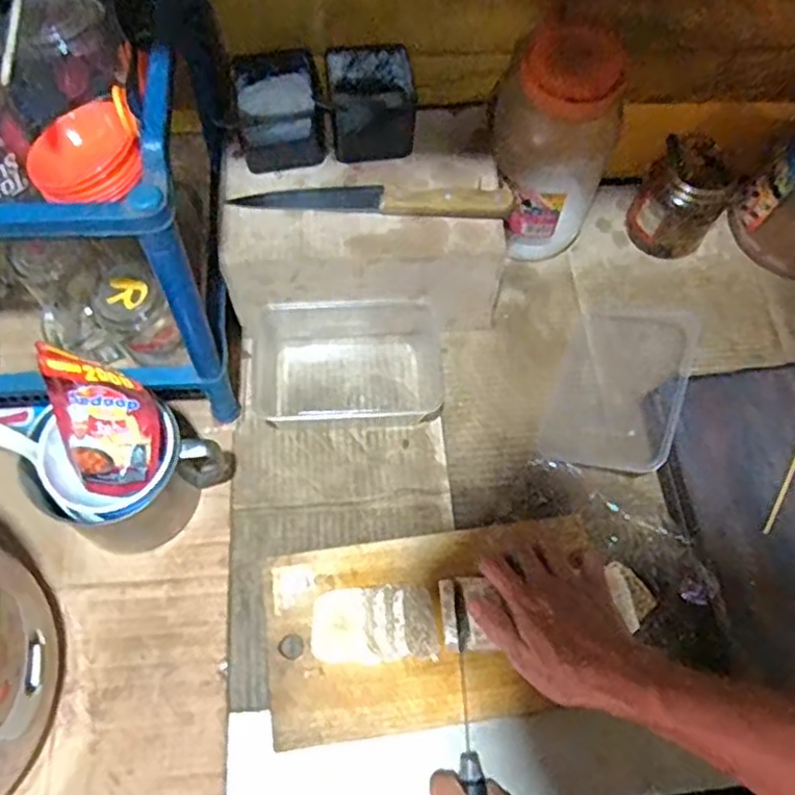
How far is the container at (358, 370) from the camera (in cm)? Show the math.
Edge pixels: (251, 365), (442, 360)
True span across the line of sight ≈ 18.6 cm
Span in pixels = √((442 − 251)² + (365 − 360)²) = 191 px
Focal length ≈ 710 px
Depth = focal length × true span ÷ span in pixels = 710 × 18.6 ÷ 191 = 69.1 cm
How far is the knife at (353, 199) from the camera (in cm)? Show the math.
Edge pixels: (230, 199), (516, 203)
True span across the line of sight ≈ 25.8 cm
Span in pixels = √((516 − 230)² + (203 − 199)²) = 286 px
Depth = focal length × true span ÷ span in pixels = 710 × 25.8 ÷ 286 = 64.0 cm
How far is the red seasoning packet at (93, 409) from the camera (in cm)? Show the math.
Edge pixels: (61, 349), (110, 496)
True span across the line of sight ≈ 12.2 cm
Span in pixels = √((110 − 61)² + (496 − 349)²) = 155 px
Depth = focal length × true span ÷ span in pixels = 710 × 12.2 ÷ 155 = 55.9 cm
